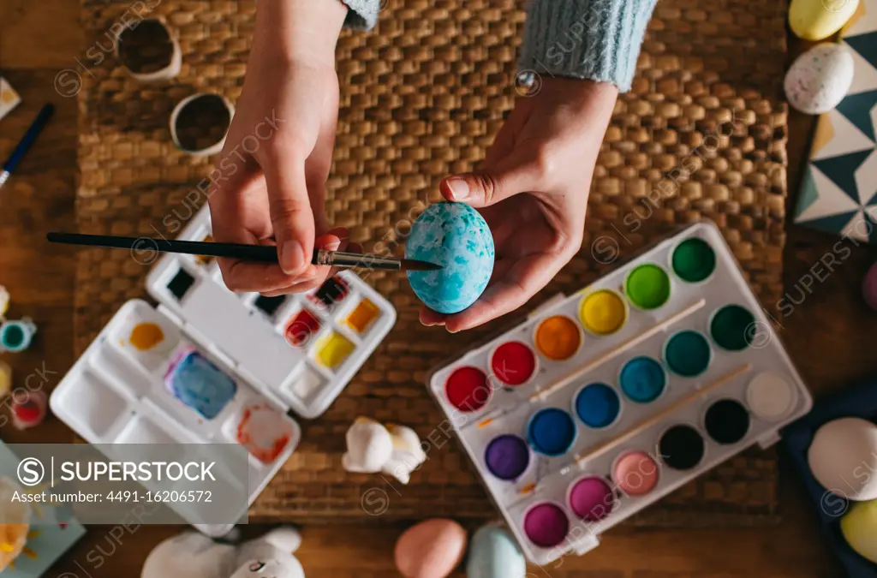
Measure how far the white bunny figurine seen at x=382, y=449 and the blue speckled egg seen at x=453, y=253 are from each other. roughly 168 millimetres
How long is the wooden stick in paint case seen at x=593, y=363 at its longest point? roughly 186 millimetres
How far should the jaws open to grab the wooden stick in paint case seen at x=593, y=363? roughly 4 millimetres
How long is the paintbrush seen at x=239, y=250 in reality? roughly 204 millimetres
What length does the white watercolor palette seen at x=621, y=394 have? roughly 220 millimetres
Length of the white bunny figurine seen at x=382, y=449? roughly 52 millimetres
